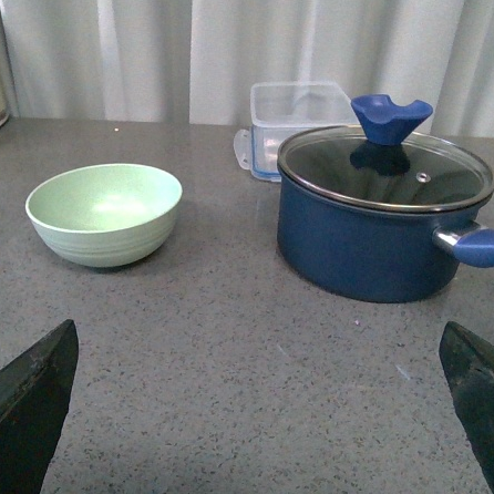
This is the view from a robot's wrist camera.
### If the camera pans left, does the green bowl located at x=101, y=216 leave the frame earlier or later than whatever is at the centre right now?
Later.

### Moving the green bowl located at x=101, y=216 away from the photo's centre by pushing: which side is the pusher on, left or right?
Right.

